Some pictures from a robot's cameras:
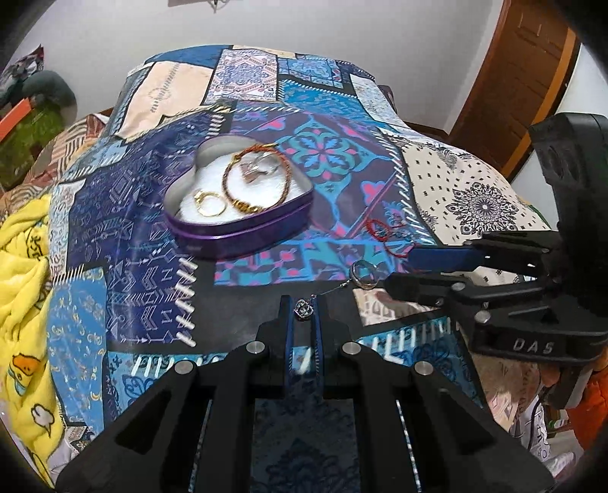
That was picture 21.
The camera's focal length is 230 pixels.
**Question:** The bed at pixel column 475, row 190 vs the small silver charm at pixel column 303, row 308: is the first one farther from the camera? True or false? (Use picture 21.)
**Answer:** true

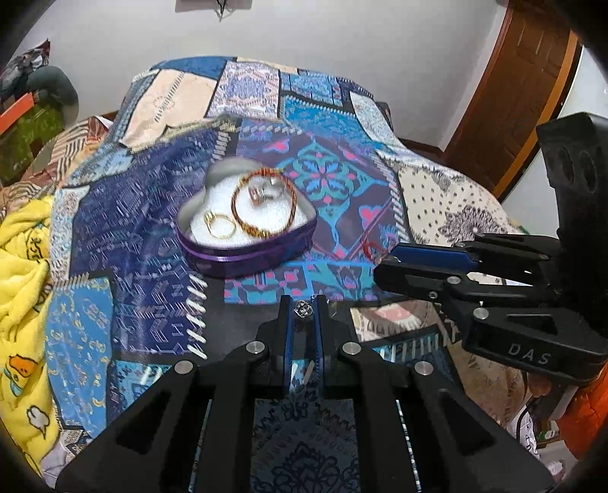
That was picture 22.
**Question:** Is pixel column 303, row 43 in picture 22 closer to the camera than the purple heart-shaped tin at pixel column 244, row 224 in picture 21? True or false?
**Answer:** false

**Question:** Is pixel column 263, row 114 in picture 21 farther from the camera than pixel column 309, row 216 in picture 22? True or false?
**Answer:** true

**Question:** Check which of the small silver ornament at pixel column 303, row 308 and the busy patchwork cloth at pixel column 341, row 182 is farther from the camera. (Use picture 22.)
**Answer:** the busy patchwork cloth

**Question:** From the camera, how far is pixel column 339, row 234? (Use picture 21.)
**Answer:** 17.7 centimeters

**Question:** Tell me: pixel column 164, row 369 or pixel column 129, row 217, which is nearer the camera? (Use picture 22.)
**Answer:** pixel column 164, row 369

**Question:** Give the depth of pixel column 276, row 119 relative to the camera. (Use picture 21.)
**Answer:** 23.4 centimeters

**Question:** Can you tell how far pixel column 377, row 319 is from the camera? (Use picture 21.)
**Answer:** 13.5 centimeters

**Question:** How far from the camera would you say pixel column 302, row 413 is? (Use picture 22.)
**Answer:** 10.4 centimeters

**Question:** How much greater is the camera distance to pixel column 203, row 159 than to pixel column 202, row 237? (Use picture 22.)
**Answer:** 6.5 centimeters

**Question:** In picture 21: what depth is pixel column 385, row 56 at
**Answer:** 111.7 centimeters

